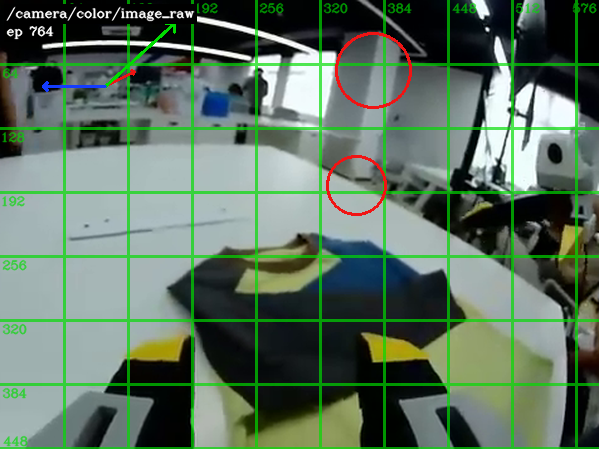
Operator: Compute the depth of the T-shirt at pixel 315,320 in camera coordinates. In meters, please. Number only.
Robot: 0.249
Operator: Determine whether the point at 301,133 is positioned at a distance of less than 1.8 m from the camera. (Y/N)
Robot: N
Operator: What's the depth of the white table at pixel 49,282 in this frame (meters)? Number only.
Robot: 0.186
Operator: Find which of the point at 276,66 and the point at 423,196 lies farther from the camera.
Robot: point at 276,66
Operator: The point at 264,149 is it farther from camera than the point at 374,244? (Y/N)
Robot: Y
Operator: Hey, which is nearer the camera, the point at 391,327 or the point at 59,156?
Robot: point at 391,327
